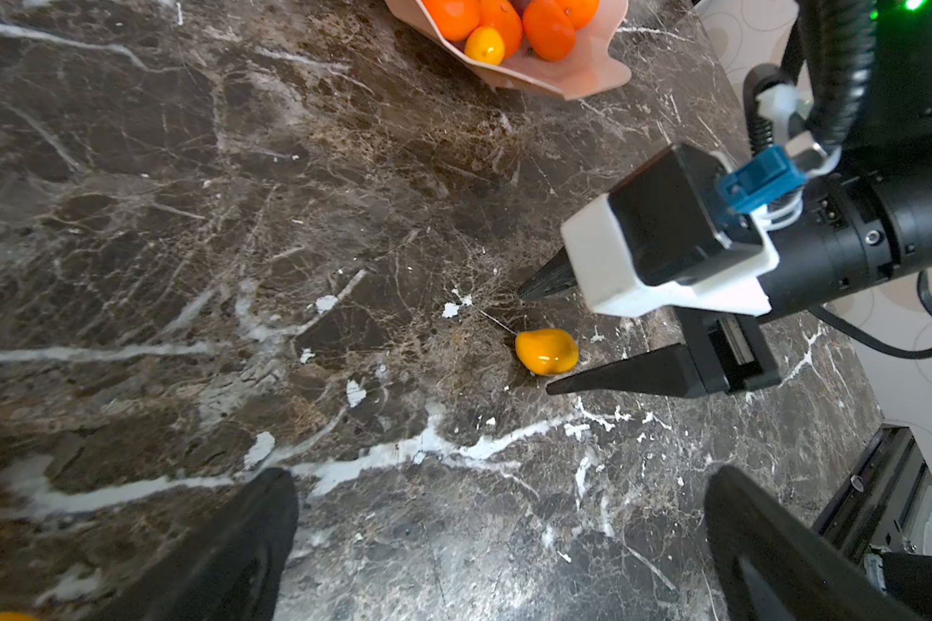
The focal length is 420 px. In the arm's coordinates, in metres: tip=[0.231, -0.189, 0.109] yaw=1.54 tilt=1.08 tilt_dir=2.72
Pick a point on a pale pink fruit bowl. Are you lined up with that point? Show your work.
Pale pink fruit bowl: pixel (586, 75)
Going straight down, the gripper lands at: (345, 497)
Gap right in the image ≈ 0.117 m
Gap up in the image ≈ 0.250 m
Image right, in the arm's axes = (cos(yaw), sin(yaw)) = (cos(1.54), sin(1.54)) = (0.031, 1.000)
Image up, in the arm's axes = (-sin(yaw), cos(yaw)) = (-1.000, 0.031)
Move = gap right × image right + gap up × image up = 0.117 × (0.031, 1.000) + 0.250 × (-1.000, 0.031) = (-0.246, 0.125) m
Goal = tip + move = (0.231, -0.189) + (-0.246, 0.125) = (-0.015, -0.064) m
Length of the move = √((-0.246)² + 0.125²) = 0.276 m
Lined up (within 0.02 m)? 0.276 ≥ 0.02, so no
